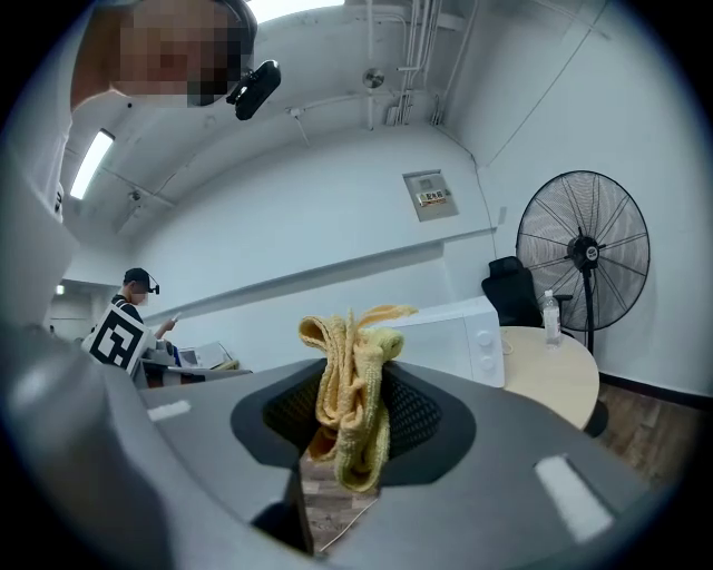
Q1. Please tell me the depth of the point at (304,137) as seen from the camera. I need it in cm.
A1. It's about 150.3 cm away.

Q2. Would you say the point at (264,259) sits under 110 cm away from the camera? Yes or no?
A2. no

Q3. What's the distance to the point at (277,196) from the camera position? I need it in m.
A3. 1.566 m from the camera.

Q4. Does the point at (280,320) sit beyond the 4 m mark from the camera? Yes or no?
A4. no

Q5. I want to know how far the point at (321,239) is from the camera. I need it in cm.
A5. Approximately 148.5 cm.

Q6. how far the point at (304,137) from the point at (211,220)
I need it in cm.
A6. roughly 147.7 cm

